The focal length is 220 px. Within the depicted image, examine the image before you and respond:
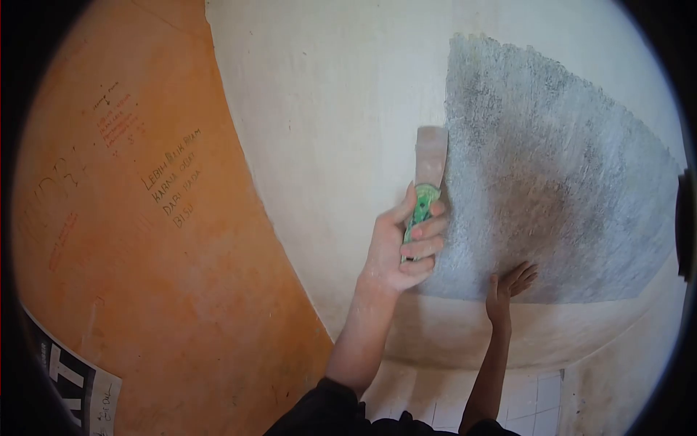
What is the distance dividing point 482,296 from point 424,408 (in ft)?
3.942

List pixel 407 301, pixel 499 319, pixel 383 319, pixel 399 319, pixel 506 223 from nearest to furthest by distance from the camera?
pixel 383 319, pixel 506 223, pixel 499 319, pixel 407 301, pixel 399 319

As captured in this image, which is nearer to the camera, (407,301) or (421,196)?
(421,196)

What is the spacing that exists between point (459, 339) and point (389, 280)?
69.7cm

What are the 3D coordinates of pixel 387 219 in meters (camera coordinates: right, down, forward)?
(0.040, -0.007, 0.254)

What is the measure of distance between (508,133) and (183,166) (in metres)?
0.445

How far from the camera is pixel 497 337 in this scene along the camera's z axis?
1.169 feet

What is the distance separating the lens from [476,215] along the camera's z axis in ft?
1.075

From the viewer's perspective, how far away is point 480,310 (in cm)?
53.8

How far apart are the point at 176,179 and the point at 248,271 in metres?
0.248

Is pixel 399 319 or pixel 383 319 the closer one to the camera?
pixel 383 319

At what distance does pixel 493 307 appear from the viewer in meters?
0.383

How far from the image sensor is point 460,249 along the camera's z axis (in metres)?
0.389

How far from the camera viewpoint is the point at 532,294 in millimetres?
424

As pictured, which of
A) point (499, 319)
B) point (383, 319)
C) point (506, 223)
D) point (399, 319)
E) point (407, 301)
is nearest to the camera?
point (383, 319)

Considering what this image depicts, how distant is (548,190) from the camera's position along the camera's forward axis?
0.808 ft

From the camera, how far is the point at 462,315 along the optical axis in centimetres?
57.3

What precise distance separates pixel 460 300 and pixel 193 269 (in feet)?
1.975

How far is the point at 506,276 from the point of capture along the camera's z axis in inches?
15.52

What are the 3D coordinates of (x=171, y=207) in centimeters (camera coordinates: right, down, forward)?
(-25.0, -2.5, 23.4)

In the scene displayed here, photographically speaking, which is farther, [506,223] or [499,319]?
[499,319]

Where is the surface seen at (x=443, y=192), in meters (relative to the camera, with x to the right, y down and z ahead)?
(0.140, -0.051, 0.321)

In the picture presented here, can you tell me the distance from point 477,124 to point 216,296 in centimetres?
48.8
